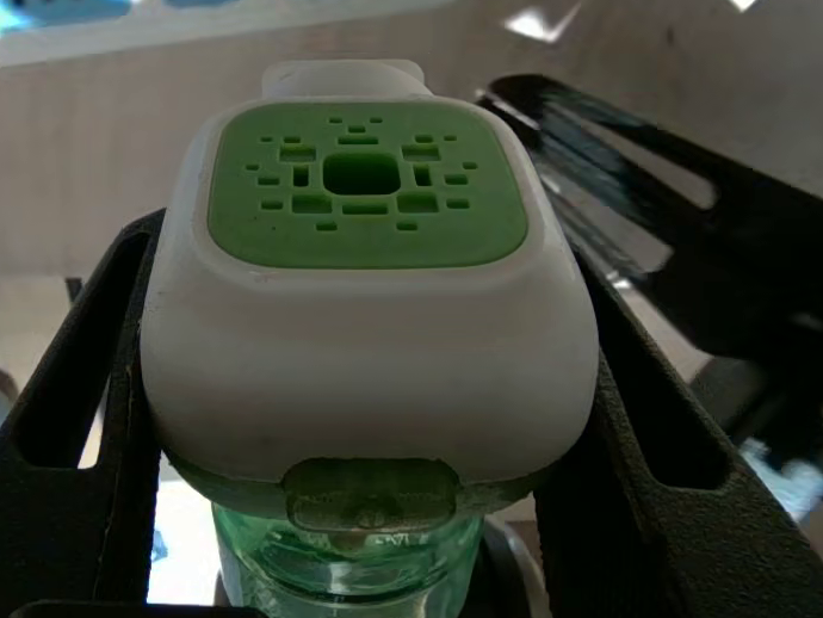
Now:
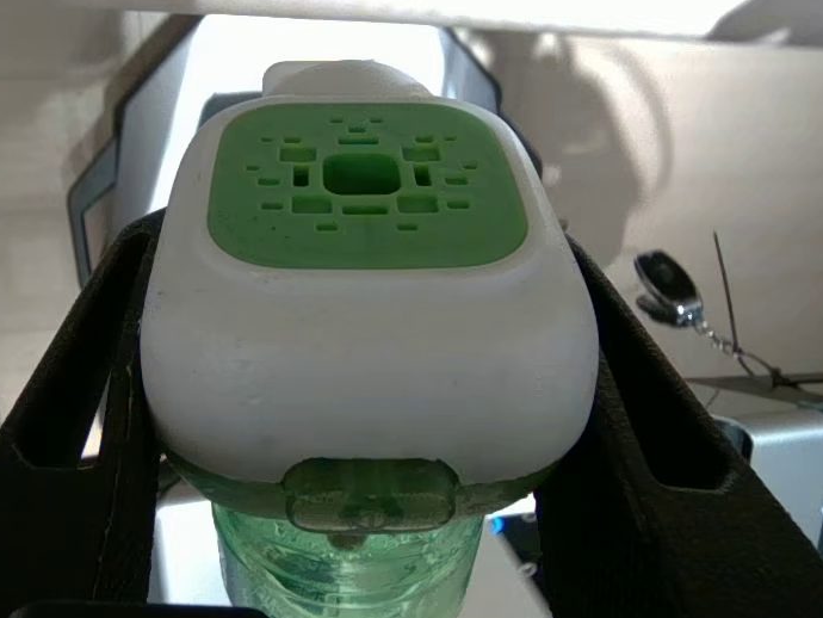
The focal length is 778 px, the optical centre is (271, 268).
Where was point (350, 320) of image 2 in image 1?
moved
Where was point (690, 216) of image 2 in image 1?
hidden
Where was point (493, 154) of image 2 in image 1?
on the gripper
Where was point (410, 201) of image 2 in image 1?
on the gripper
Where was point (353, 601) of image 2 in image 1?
moved
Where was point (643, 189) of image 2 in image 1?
hidden
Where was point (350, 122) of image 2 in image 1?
on the gripper
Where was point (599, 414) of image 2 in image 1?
on the gripper
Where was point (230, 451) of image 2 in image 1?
on the gripper
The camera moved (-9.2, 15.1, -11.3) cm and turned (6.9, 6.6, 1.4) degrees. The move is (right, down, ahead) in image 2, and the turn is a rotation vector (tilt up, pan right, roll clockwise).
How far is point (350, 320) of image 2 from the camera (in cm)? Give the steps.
In image 1: it moved, so can't triangulate
Depth ≈ 8.0 cm
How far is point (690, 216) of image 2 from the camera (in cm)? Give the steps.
In image 1: hidden, so can't triangulate
Depth ≈ 134.1 cm
